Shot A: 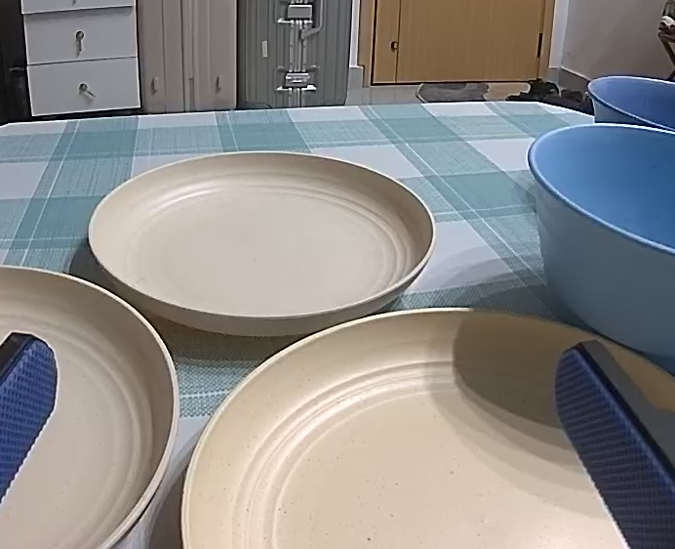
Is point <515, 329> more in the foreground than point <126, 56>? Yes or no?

Yes

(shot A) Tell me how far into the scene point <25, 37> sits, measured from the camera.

1.79 metres

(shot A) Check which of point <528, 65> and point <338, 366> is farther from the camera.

Point <528, 65>

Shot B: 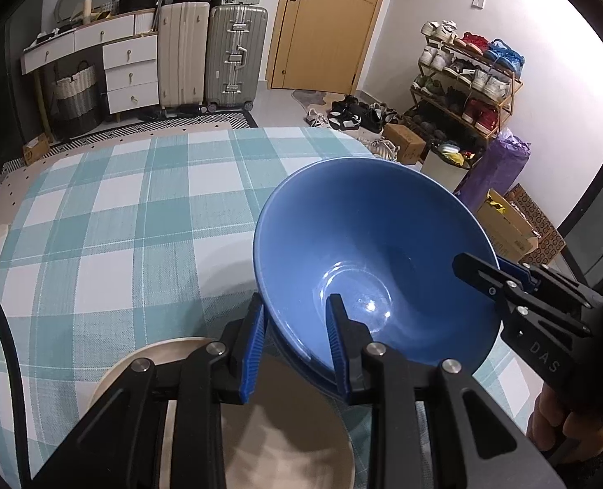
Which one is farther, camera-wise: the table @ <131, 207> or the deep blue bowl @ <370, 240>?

The table

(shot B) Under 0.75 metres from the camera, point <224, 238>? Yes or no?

Yes

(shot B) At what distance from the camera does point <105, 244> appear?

0.28 metres

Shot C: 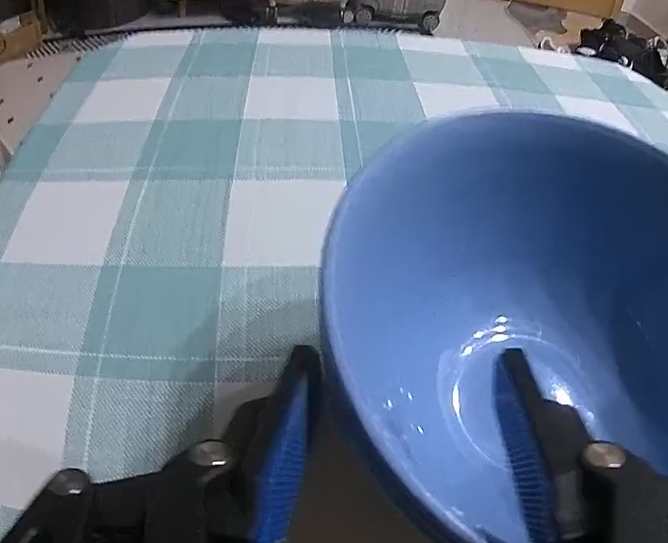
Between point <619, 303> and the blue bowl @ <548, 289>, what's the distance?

0.04 metres

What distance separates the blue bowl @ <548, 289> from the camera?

0.21 metres

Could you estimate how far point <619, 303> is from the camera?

0.20 metres

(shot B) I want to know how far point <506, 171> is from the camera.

1.18 metres

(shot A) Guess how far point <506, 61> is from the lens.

3.12 metres

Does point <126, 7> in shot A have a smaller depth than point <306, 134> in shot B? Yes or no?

No

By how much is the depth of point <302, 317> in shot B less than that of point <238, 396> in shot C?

0.10 metres

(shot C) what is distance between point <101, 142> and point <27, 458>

0.29 metres

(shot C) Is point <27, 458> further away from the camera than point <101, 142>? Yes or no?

No

